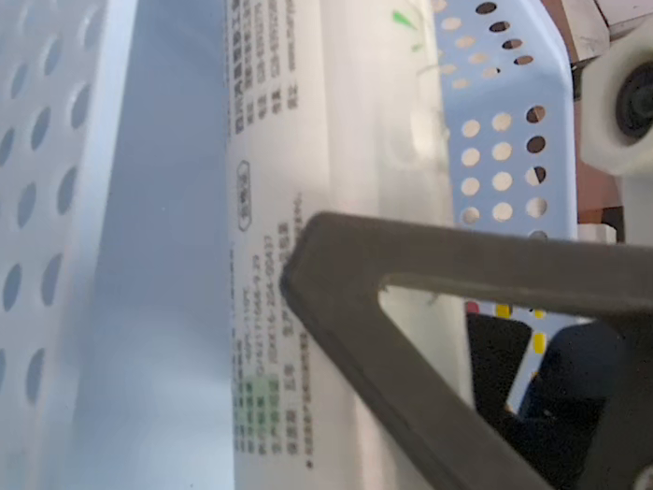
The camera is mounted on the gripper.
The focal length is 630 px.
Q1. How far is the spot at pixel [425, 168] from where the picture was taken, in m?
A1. 0.126

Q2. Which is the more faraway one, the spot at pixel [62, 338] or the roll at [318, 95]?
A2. roll at [318, 95]

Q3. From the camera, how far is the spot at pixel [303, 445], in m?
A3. 0.107

